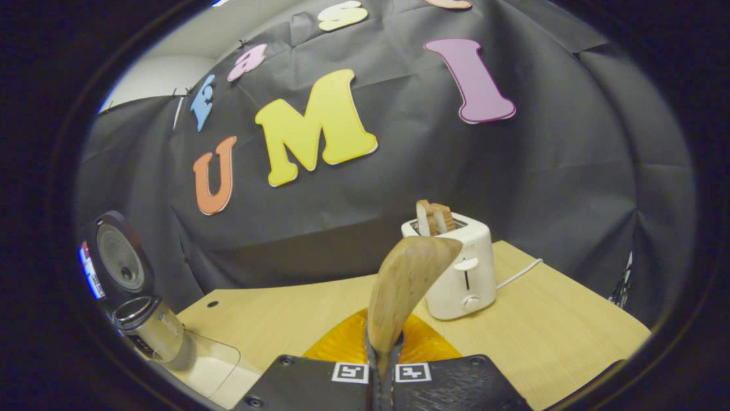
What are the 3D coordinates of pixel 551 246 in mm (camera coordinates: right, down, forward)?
(518, 109, 419)

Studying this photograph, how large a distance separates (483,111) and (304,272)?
72.9 centimetres

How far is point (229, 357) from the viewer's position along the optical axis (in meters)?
0.26

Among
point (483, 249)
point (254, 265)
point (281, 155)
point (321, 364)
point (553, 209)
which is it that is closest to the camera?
point (321, 364)

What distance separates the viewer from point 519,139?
41.1 cm

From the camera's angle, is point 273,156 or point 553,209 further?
point 273,156

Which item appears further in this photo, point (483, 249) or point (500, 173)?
point (500, 173)

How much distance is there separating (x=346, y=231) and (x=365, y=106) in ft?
1.25

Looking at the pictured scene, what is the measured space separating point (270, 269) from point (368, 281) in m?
0.38

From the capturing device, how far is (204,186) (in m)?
0.75

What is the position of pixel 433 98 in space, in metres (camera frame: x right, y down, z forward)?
(0.159, -0.302, 0.446)

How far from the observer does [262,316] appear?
45.3 centimetres

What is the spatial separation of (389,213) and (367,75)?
0.44 m

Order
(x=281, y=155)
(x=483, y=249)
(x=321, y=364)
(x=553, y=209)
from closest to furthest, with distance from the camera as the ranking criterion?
(x=321, y=364), (x=483, y=249), (x=553, y=209), (x=281, y=155)

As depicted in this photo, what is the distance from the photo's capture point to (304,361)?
6.3 centimetres

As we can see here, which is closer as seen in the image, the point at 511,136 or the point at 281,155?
the point at 511,136

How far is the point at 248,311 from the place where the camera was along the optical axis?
0.49 metres

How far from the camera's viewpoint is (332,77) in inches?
20.58

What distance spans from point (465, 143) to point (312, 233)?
0.49m

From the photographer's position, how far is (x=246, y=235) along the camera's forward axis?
2.226ft

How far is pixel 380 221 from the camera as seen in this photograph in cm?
54.1

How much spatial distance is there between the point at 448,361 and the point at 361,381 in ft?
0.12

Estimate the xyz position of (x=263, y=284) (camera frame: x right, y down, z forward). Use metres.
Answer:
(-0.398, 0.328, 0.709)
